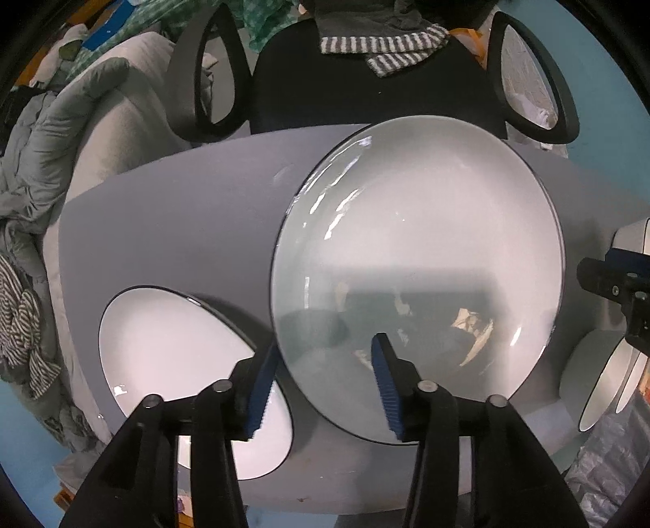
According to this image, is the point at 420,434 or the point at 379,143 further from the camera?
the point at 379,143

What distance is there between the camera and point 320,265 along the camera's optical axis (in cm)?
11.5

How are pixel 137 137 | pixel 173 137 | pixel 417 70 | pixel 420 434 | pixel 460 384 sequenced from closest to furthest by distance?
pixel 420 434, pixel 460 384, pixel 417 70, pixel 137 137, pixel 173 137

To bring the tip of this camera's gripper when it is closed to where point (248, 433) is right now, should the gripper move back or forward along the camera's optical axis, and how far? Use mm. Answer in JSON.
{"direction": "back", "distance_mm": 68}

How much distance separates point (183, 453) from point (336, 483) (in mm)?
145

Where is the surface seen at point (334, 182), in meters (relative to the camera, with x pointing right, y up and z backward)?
(0.006, 0.040, -0.103)

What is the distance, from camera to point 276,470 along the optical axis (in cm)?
17.6

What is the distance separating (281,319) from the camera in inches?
3.99

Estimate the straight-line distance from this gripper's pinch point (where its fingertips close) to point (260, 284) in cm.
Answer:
5.1

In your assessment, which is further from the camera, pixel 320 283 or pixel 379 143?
pixel 320 283

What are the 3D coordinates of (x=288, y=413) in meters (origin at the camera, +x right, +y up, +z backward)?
(-0.019, -0.080, -0.126)

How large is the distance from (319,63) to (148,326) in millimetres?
456

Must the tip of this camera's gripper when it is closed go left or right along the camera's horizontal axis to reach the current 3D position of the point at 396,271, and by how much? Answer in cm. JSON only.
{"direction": "right", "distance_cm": 3.9}

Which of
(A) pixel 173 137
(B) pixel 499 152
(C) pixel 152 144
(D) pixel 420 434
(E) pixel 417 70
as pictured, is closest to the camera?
(D) pixel 420 434

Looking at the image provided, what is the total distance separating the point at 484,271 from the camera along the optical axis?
0.418 feet

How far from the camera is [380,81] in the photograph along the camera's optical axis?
321mm

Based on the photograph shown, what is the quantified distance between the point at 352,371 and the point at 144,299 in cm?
13.1

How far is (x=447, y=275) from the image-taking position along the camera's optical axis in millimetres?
129

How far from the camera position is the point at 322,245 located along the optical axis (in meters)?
0.12

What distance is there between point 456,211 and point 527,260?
59 mm

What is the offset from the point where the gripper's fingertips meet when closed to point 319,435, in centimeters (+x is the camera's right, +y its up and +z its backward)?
(-0.2, -9.1, -3.5)

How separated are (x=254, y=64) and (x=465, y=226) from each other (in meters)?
0.47

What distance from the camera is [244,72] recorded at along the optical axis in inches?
12.69

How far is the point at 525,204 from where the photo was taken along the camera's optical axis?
105 millimetres

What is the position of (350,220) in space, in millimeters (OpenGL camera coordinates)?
(14, 26, -118)

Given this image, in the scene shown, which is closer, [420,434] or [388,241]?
[420,434]

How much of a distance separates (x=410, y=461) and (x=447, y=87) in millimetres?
541
